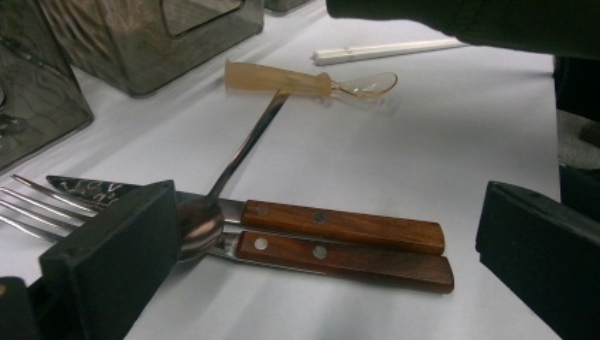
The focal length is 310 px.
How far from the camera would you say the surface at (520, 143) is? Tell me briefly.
About 8.8 inches from the camera.

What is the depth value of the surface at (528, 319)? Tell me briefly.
Roughly 5.4 inches.

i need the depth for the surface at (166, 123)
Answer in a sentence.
The surface at (166, 123) sits about 7.8 inches away.

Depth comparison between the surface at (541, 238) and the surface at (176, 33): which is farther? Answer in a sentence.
It's the surface at (176, 33).

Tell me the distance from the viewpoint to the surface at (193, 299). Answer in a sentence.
Its depth is about 5.1 inches.

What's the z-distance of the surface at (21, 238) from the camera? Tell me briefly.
5.5 inches.

